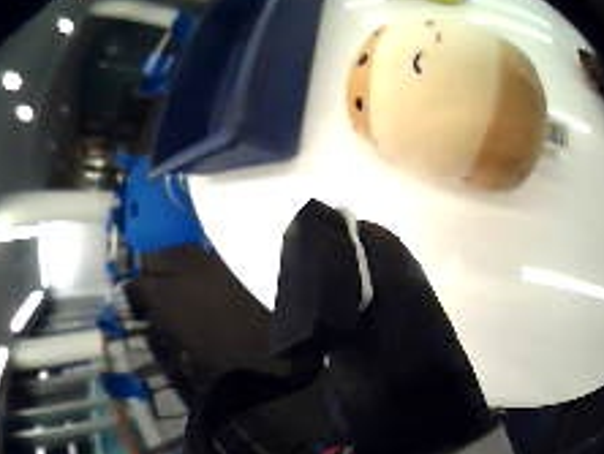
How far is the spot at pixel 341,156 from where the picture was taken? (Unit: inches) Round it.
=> 8
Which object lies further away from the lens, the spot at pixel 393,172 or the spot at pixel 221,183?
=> spot at pixel 221,183
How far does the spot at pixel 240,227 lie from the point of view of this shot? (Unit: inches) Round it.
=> 11
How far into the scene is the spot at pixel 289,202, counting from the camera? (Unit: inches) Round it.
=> 10
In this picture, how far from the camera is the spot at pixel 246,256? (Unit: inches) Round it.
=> 11
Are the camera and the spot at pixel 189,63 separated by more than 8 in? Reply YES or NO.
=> YES
